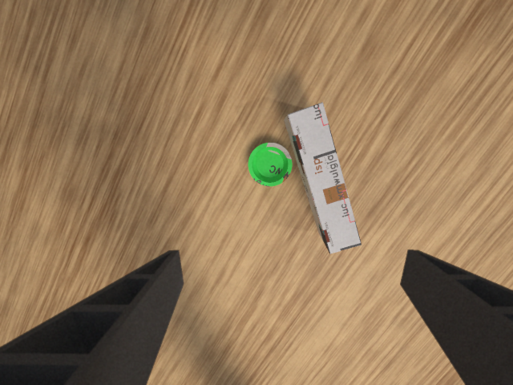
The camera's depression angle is 77°.
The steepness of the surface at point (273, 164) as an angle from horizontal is 0°.
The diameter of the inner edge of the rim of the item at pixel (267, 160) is 4.3 centimetres.
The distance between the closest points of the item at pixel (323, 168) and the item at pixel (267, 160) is 0.6 centimetres.
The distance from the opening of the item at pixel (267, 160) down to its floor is 1.1 centimetres.
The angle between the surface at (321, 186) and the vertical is 90°.
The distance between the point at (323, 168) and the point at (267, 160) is 8.3 centimetres.
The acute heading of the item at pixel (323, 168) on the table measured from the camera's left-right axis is 71°.
